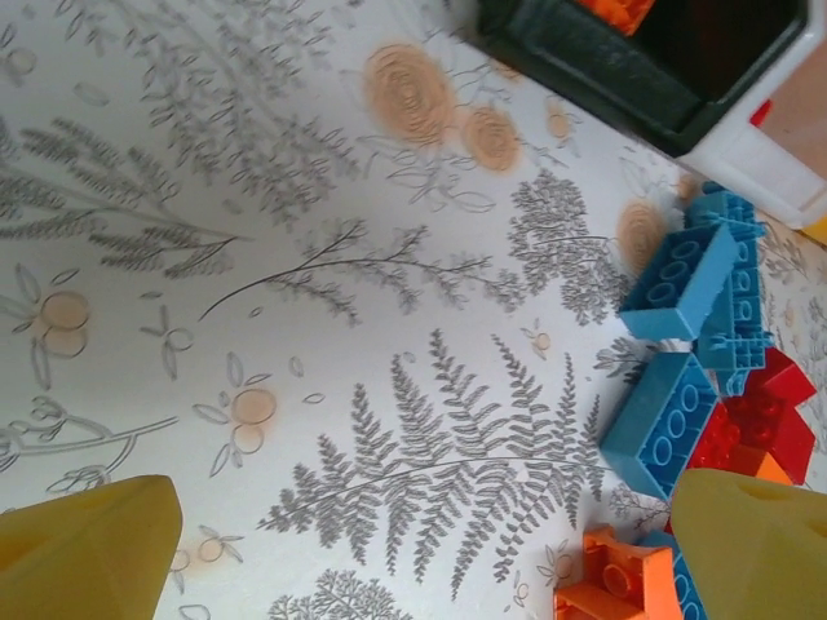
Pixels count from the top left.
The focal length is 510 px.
- Next target the orange lego at pixel column 627, row 584: what gripper-frame move gets the fingertips there?
(A) 8.5cm to the left, 12.2cm up and 6.9cm forward
(B) 8.5cm to the right, 12.2cm down and 6.9cm forward
(C) 8.5cm to the left, 12.2cm down and 6.9cm forward
(D) 8.5cm to the right, 12.2cm up and 6.9cm forward
- (B)
- Would lining up on the blue brick at pixel column 653, row 435 mean heading right?
(A) No
(B) Yes
- (B)
- Project the fingertip-to-blue brick at pixel column 653, row 435 vector onto the approach axis: how long is it?
(A) 11.1cm
(B) 7.1cm
- (A)
